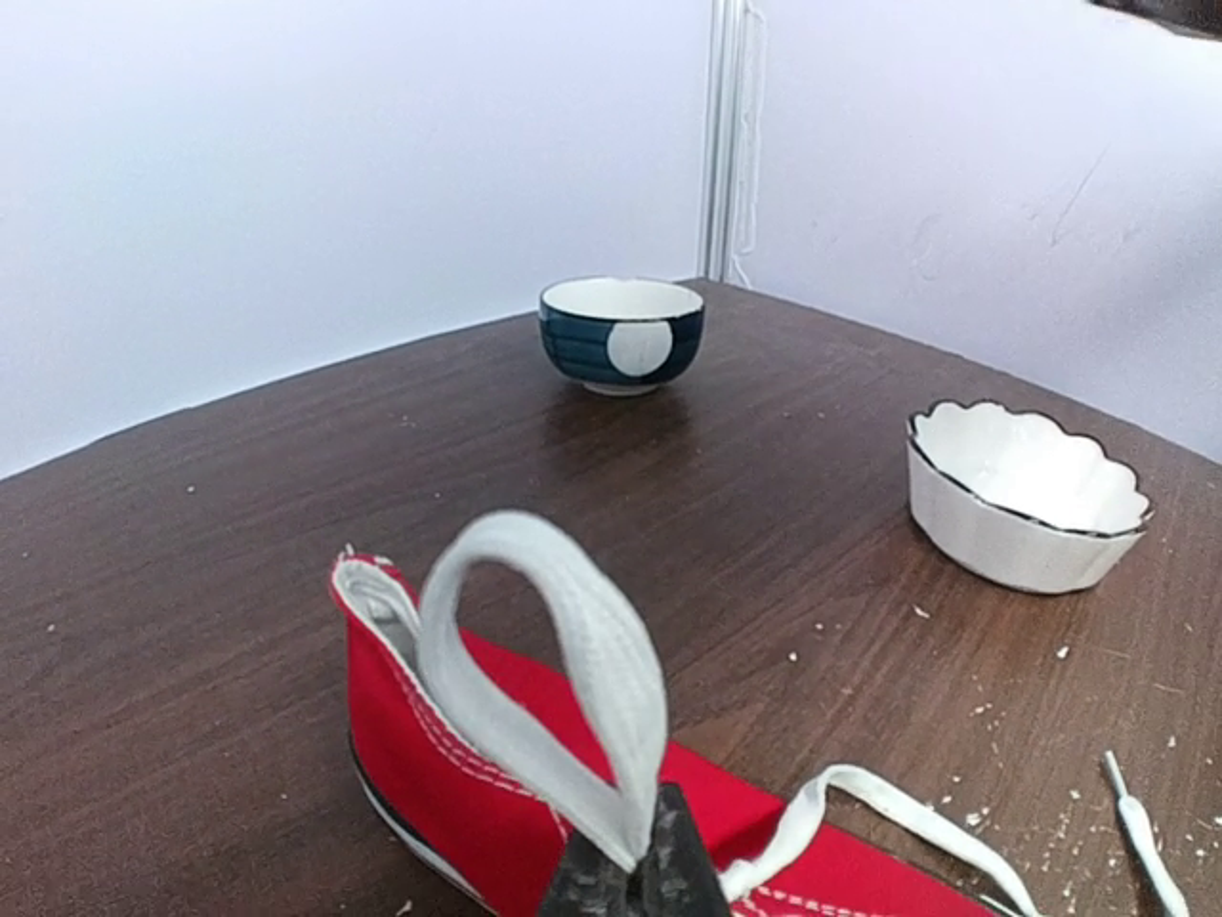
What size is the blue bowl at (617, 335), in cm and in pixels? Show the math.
Physical span ≈ 10.1 cm
Edges: (543, 336), (699, 336)
Apparent span = 699 - 543 = 156 px
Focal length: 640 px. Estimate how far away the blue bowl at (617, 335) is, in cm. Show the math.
Depth = focal length × physical span / apparent span = 640 × 10.1 / 156 = 41.4 cm
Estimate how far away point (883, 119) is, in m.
0.586
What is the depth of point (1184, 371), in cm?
43.1
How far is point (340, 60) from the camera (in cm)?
40.3
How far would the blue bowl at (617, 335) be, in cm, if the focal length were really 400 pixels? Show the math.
Depth = focal length × physical span / apparent span = 400 × 10.1 / 156 = 25.9 cm
